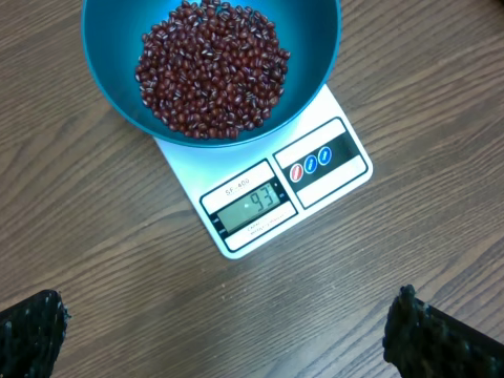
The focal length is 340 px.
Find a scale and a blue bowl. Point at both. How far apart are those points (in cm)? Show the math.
Scale: pixel (261, 183), depth ≈ 29.2 cm
Blue bowl: pixel (119, 20), depth ≈ 24.9 cm
Difference in the image plane ≈ 16.1 cm
Depth difference = 29.2 − 24.9 = 4.3 cm
Distance = √(difference in the image plane² + depth difference²) = √(16.1² + 4.3²) = 16.7 cm
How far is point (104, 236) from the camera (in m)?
0.308
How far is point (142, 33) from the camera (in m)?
0.273
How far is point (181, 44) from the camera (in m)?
0.270
